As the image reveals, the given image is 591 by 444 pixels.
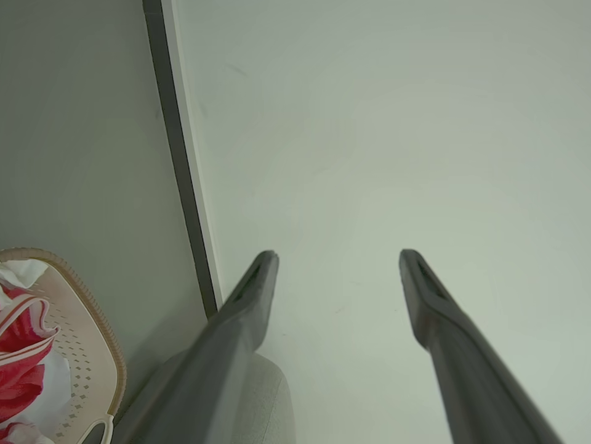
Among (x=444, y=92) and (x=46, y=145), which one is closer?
(x=46, y=145)

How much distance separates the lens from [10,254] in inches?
12.21

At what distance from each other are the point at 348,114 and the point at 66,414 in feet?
2.323

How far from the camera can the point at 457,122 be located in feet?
1.998

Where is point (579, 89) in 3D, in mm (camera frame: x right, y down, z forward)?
(566, -269, 527)

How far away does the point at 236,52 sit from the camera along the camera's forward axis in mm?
657

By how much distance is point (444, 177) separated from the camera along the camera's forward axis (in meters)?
0.661

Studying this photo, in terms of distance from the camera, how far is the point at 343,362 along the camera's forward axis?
97.4 centimetres

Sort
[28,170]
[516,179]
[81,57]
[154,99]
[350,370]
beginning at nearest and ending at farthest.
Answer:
[28,170] < [81,57] < [516,179] < [154,99] < [350,370]

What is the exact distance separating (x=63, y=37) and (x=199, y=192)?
0.391 metres

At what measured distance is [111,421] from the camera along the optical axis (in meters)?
0.431

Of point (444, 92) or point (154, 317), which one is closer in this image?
point (444, 92)

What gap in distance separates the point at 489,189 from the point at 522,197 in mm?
81

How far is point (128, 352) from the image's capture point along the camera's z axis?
675 mm

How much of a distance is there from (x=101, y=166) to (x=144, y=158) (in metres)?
0.115

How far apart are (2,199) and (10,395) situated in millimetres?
257

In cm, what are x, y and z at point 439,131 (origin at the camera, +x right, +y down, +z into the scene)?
(31.4, -19.7, 62.4)

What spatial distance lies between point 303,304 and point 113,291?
48.9 cm

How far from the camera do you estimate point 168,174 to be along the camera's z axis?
784mm

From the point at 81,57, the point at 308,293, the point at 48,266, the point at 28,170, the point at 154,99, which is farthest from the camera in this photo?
the point at 308,293

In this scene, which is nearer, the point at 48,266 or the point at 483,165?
the point at 48,266

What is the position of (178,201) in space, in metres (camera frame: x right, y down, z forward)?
(-0.304, -0.052, 0.834)

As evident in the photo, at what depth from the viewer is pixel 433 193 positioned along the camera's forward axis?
2.237ft
